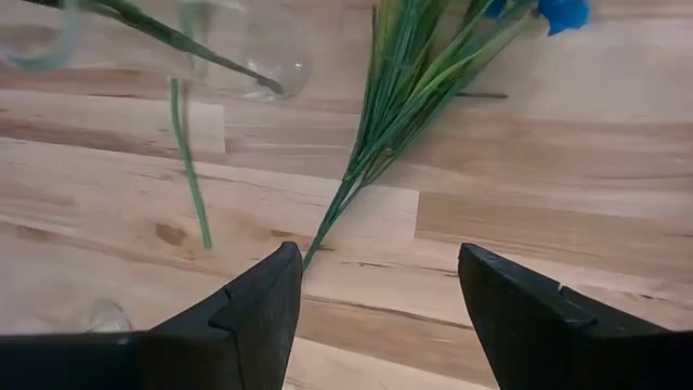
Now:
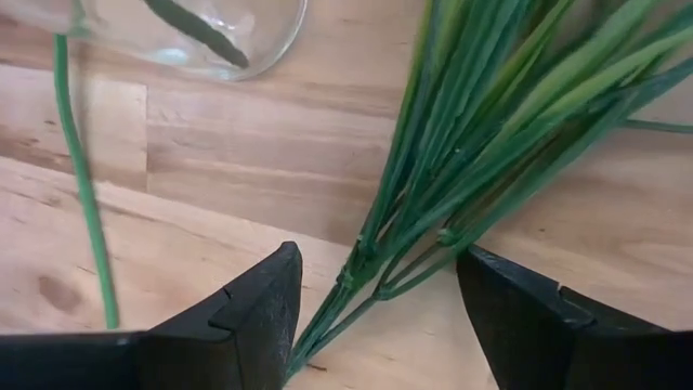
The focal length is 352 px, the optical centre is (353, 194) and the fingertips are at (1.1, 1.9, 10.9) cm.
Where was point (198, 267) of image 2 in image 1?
[258, 204]
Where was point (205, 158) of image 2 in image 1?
[260, 142]
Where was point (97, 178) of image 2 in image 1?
[195, 160]
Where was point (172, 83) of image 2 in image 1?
[239, 104]
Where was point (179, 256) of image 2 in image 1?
[247, 199]
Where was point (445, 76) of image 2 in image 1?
[381, 79]
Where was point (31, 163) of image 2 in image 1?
[151, 155]
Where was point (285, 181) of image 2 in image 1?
[307, 150]
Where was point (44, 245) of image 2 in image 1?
[160, 204]
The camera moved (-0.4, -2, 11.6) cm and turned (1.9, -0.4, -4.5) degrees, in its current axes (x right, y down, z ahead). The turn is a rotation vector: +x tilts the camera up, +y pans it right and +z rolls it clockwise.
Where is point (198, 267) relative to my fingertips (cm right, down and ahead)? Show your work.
Same point in image 1: (258, 204)
Lens distortion: small
With the camera's turn undone = (258, 204) rotated by (-1.9, 0.4, 4.5) degrees = (260, 208)
Disparity in x = 260 - 198 = 62 px
Pixels from centre = 260 - 353 = -93 px
Depth = (focal length * move right - pixels from centre * move ahead) / disparity = (352 * (-0.4) - (-93) * 11.6) / 62 = (-140.8 - (-1078.8)) / 62 = 938 / 62 = 15.1 cm
Right of the camera = (x - centre x) * depth / focal length = (198 - 353) * 15.1 / 352 = -6.6 cm
Down from the camera = (y - centre y) * depth / focal length = (267 - 194) * 15.1 / 352 = 3.1 cm
From the fingertips = (right, down, depth) - fingertips = (-6.6, 3.1, 15.1) - (1.1, 1.9, 10.9) = (-7.7, 1.2, 4.2) cm
Between the fingers? no
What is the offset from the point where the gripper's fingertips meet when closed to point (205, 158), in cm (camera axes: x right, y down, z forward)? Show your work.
Same point in image 1: (260, 142)
Lens distortion: small
With the camera's turn undone = (260, 142) rotated by (-1.9, 0.4, 4.5) degrees = (267, 147)
Disparity in x = 267 - 205 = 62 px
Pixels from centre = 267 - 353 = -86 px
Depth = (focal length * move right - pixels from centre * move ahead) / disparity = (352 * (-0.4) - (-86) * 11.6) / 62 = (-140.8 - (-997.6)) / 62 = 856.8 / 62 = 13.8 cm
Right of the camera = (x - centre x) * depth / focal length = (205 - 353) * 13.8 / 352 = -5.8 cm
Down from the camera = (y - centre y) * depth / focal length = (158 - 194) * 13.8 / 352 = -1.4 cm
From the fingertips = (right, down, depth) - fingertips = (-5.8, -1.4, 13.8) - (1.1, 1.9, 10.9) = (-6.9, -3.3, 2.9) cm
Between the fingers? no
